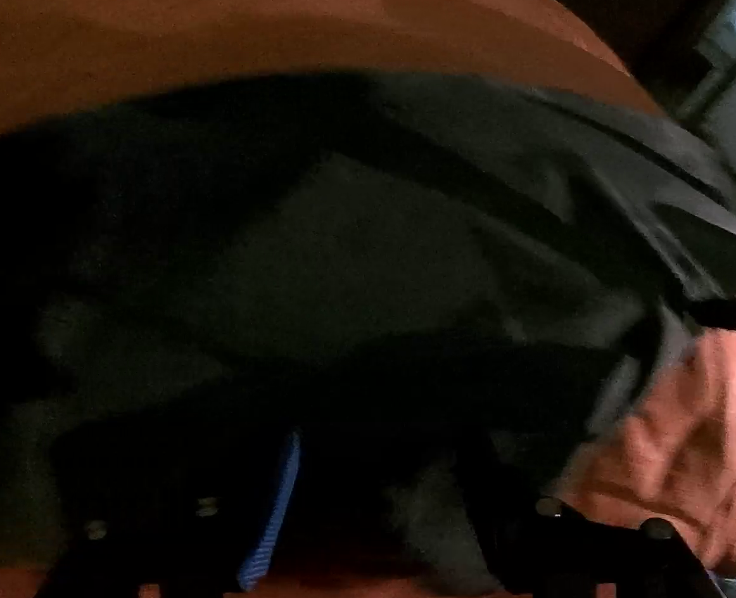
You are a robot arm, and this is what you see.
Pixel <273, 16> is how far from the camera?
29.2 centimeters
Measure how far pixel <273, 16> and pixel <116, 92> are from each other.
16.2 centimeters
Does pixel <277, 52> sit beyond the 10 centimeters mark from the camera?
yes
